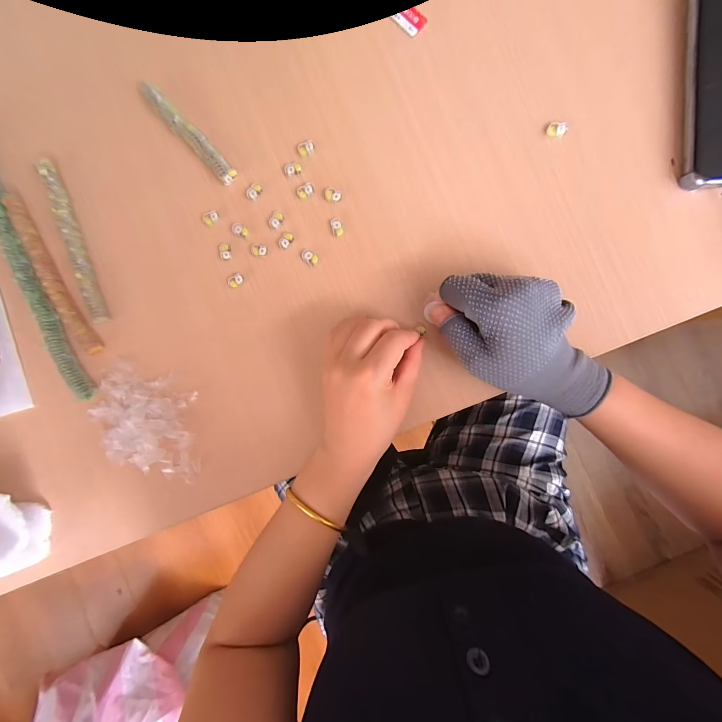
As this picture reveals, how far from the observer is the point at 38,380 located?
0.338 metres

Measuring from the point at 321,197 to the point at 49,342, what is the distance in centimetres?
29.7

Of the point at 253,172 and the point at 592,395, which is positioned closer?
the point at 592,395

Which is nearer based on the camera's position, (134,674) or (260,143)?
(260,143)

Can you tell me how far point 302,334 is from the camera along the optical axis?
0.313 m

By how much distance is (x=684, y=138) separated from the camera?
26.9cm

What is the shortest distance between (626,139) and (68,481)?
0.620 meters

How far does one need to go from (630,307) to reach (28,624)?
1937mm

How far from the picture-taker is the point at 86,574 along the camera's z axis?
1097 millimetres

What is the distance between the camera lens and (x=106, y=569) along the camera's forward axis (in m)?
1.107

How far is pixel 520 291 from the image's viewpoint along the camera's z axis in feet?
0.767

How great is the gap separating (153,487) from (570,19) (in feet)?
1.897

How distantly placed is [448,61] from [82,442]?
51.5 cm

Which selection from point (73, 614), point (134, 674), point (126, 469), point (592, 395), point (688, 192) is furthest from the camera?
point (73, 614)

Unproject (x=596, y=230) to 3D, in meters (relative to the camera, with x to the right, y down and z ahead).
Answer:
(0.207, -0.115, 0.288)

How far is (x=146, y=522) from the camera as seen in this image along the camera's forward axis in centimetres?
32.8

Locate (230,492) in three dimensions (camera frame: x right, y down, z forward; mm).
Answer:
(-129, 129, 322)

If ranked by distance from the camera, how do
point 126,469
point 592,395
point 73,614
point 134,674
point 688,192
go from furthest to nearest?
1. point 73,614
2. point 134,674
3. point 126,469
4. point 688,192
5. point 592,395

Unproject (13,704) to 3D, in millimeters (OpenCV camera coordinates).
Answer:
(-1227, 1214, 1158)

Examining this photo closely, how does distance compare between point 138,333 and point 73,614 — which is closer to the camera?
point 138,333

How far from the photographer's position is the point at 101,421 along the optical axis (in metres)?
0.324

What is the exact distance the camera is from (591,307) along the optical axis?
288 mm

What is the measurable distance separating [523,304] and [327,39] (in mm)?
313
